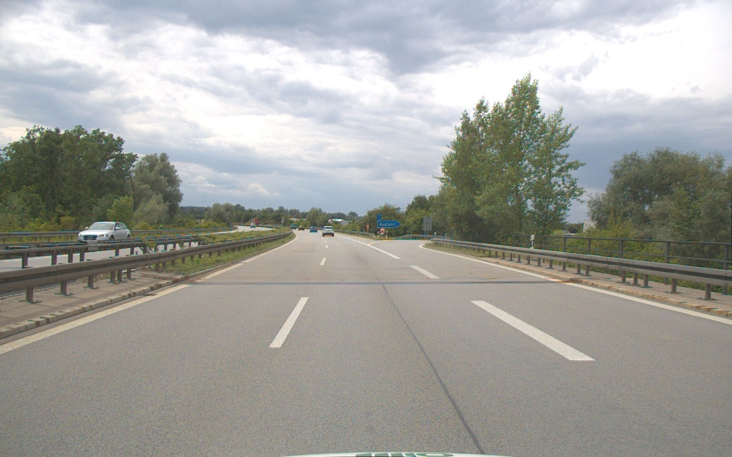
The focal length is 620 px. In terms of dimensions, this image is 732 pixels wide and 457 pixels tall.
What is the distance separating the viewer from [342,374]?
6653mm

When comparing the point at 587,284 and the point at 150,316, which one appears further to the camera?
the point at 587,284

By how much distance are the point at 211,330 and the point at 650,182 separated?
6794 centimetres

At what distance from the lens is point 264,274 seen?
21.7 m

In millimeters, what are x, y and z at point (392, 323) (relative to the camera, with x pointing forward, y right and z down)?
(10244, 335, 1559)

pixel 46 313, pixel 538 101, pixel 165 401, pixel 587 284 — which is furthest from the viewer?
pixel 538 101

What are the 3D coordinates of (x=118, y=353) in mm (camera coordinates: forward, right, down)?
(7797, -3205, 1555)

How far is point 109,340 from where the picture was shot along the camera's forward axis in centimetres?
868

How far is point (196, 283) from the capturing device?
1805 centimetres

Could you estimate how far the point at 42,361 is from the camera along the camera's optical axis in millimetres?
7326

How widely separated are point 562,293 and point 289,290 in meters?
6.77

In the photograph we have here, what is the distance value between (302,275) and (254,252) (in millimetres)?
15489

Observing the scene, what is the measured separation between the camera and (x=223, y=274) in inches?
861

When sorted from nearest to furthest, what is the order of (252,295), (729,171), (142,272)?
(252,295) → (142,272) → (729,171)

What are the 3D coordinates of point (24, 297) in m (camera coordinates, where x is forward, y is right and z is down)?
(11.60, -6.54, 1.31)

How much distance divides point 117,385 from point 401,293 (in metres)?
9.66

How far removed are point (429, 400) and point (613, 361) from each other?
271 cm

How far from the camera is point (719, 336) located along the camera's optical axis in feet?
29.0

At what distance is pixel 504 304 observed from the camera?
41.8 ft

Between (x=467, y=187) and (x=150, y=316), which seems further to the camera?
(x=467, y=187)

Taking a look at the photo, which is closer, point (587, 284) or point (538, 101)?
point (587, 284)

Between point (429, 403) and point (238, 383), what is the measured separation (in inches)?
76.9

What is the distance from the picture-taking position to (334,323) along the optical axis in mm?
10072
